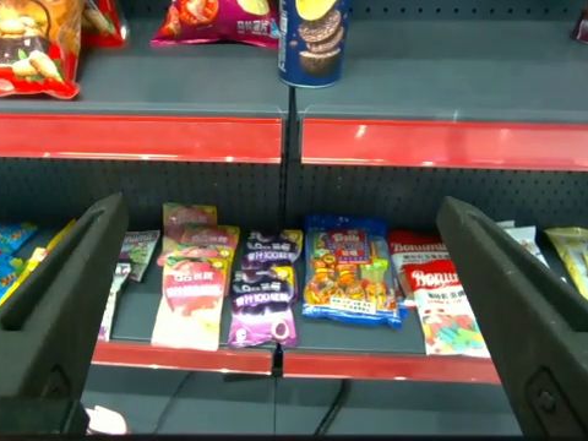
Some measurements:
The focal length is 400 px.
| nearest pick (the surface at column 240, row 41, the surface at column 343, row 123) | The surface at column 343, row 123 |
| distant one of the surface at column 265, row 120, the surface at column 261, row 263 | The surface at column 261, row 263 |
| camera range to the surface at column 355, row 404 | 99 cm |
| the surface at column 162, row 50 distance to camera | 49 cm |
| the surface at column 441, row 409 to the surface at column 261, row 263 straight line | 63 cm |
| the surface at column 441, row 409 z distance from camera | 101 cm |
